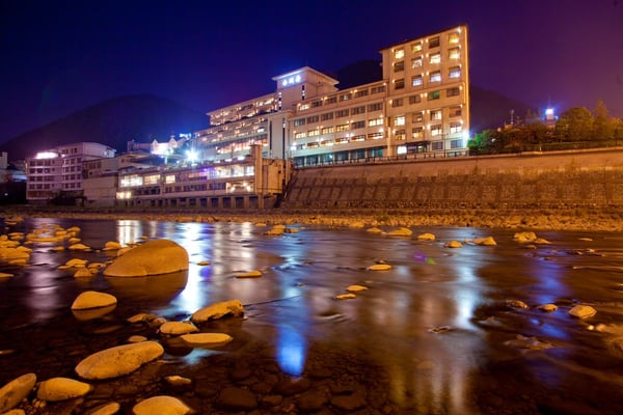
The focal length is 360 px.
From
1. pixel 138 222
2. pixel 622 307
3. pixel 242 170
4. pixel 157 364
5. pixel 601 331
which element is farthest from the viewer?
pixel 242 170

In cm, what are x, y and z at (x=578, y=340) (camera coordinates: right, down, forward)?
(447, 223, 607)

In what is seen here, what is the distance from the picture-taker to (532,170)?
48875 mm

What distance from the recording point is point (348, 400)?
4.24 meters

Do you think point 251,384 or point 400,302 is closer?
point 251,384

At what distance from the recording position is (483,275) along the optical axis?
12062 millimetres

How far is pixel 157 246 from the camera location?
523 inches

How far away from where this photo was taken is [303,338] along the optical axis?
6.37 m

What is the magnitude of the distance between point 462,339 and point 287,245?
53.3 ft

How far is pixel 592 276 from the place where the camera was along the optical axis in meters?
11.6

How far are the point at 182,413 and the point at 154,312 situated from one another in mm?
4533

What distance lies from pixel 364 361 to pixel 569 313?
5140 millimetres

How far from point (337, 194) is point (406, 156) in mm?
13388

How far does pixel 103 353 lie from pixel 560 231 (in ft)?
108

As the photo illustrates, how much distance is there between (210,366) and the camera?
17.0ft

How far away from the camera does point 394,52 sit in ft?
242

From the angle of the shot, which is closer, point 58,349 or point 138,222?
point 58,349

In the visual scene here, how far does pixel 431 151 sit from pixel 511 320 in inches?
2249

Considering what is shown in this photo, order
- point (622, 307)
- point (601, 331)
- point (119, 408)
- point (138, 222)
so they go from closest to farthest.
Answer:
1. point (119, 408)
2. point (601, 331)
3. point (622, 307)
4. point (138, 222)

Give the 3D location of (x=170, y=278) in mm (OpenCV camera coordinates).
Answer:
(-4557, 2304, 11766)

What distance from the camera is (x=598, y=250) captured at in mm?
17953

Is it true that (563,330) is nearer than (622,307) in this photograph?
Yes

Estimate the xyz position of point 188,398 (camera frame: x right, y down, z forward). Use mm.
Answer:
(-1448, 2254, 4273)
